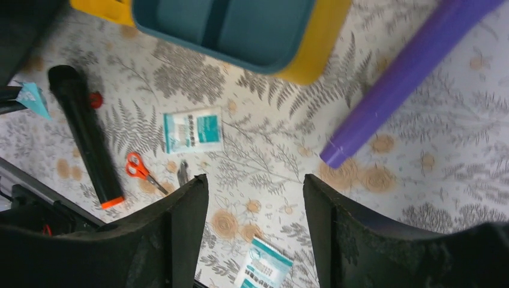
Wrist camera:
Question: right of the claw: the gauze dressing sachet at (193, 131)? Return JSON.
Answer: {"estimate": false}

Question: right of the claw: the purple tube? Return JSON.
Answer: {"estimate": true}

Question: right of the claw: the small teal packet at (30, 98)? Return JSON.
Answer: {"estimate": false}

Question: Advance the TCP 200mm along its approach direction: would it remain short of the purple tube? Return JSON.
Answer: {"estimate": false}

Question: 80mm forward along the gripper axis — would that still leave it short of the small teal packet at (30, 98)? Return JSON.
Answer: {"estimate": false}

